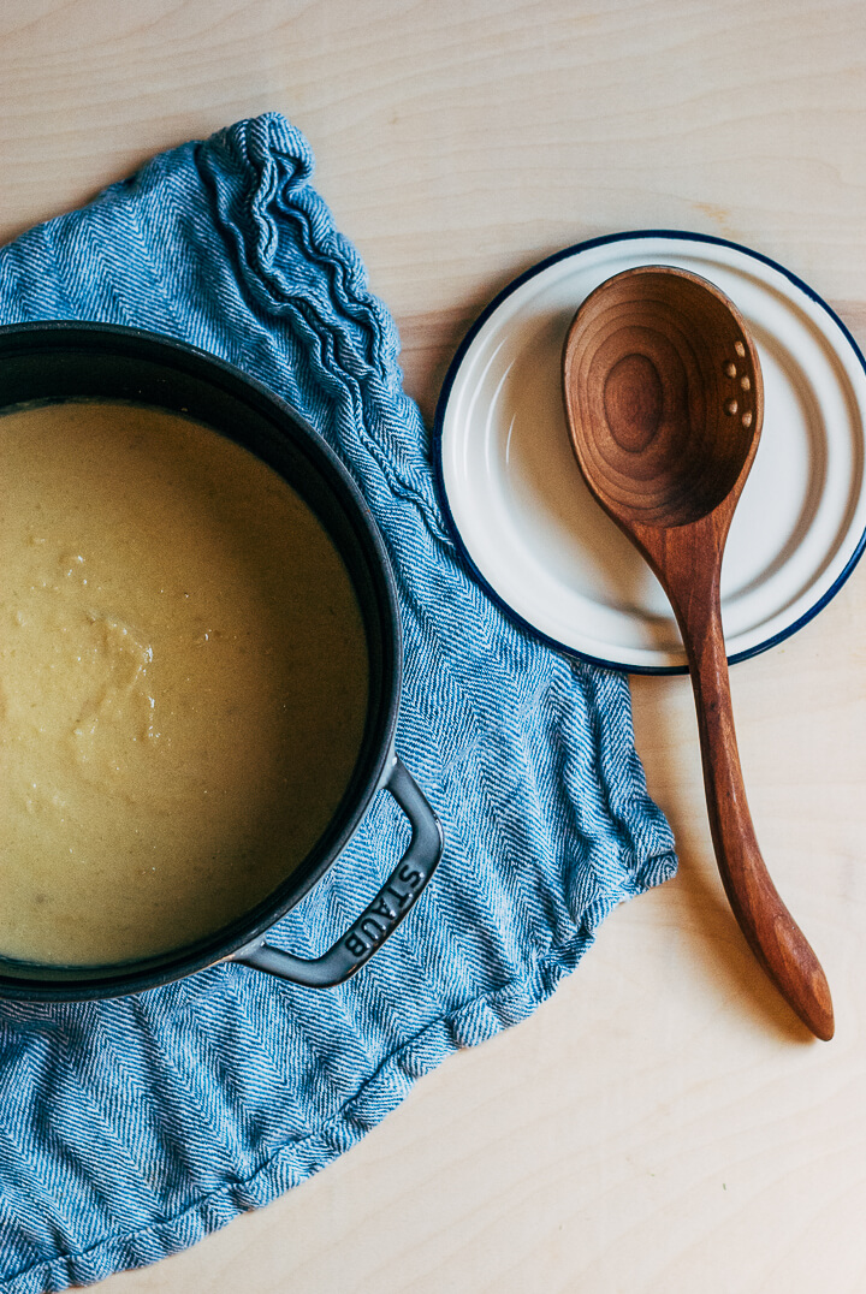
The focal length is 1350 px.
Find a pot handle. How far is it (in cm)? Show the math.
Location: (375, 909)
Opposite edges: (303, 983), (433, 812)
Size in pixels = sqrt((433 - 303)^2 + (983 - 812)^2) = 215 px
Actual size ≈ 7.4 cm
Distance from the camera = focal length * actual size / size in pixels = 1350 * 7.4 / 215 = 46.5 cm
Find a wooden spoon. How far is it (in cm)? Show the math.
Location: (677, 520)
Opposite edges: (635, 271), (822, 1037)
Size in pixels = sqrt((822 - 635)^2 + (1037 - 271)^2) = 788 px
Actual size ≈ 29.9 cm
Distance from the camera = focal length * actual size / size in pixels = 1350 * 29.9 / 788 = 51.2 cm
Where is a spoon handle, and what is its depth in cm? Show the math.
Location: (740, 830)
Opposite edges: (684, 600), (817, 1036)
Size in pixels = sqrt((817 - 684)^2 + (1036 - 600)^2) = 456 px
Actual size ≈ 17.2 cm
Distance from the camera = focal length * actual size / size in pixels = 1350 * 17.2 / 456 = 50.9 cm
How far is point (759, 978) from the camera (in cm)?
53.5
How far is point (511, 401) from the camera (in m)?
0.522
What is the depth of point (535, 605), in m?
0.516
